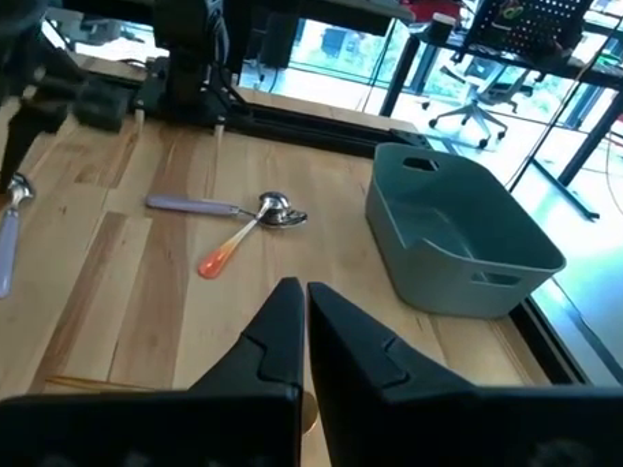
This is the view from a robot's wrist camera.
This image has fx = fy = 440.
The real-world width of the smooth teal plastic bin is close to nine inches.
